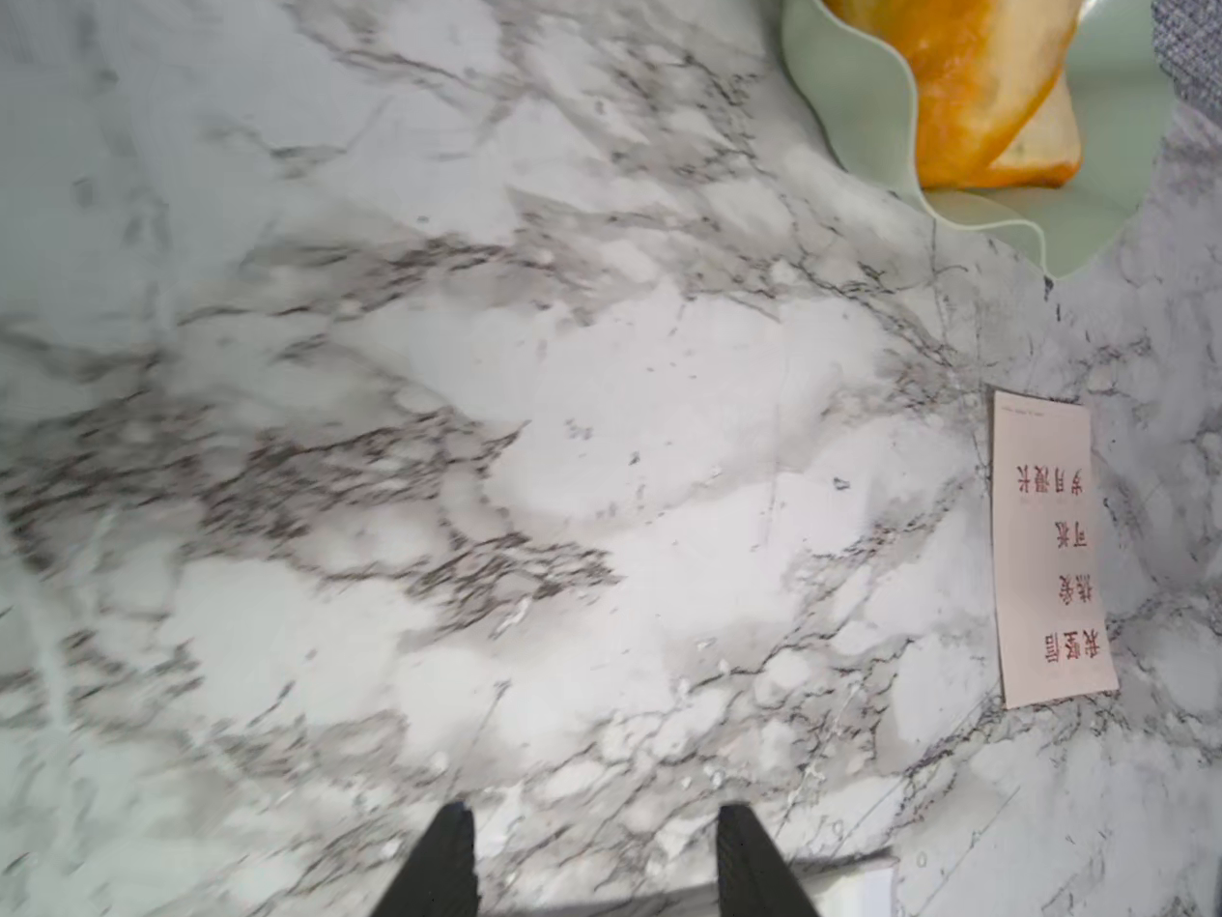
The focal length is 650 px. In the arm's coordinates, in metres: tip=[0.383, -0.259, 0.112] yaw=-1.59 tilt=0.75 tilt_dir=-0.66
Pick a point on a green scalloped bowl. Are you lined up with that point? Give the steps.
Green scalloped bowl: pixel (849, 73)
Where the gripper would land if lowered straight down: (411, 698)
Error right in the image ≈ 0.132 m
Error up in the image ≈ 0.191 m
Image right, in the arm's axes = (cos(yaw), sin(yaw)) = (cos(-1.59), sin(-1.59)) = (-0.019, -1.000)
Image up, in the arm's axes = (-sin(yaw), cos(yaw)) = (1.000, -0.019)
Move = error right · image right + error up · image up = 0.132 · (-0.019, -1.000) + 0.191 · (1.000, -0.019) = (0.188, -0.136) m
New position = tip + move = (0.383, -0.259) + (0.188, -0.136) = (0.571, -0.395) m
Distance to move = √(0.188² + (-0.136)²) = 0.232 m
Lined up (within 0.02 m)? 0.232 ≥ 0.02, so no
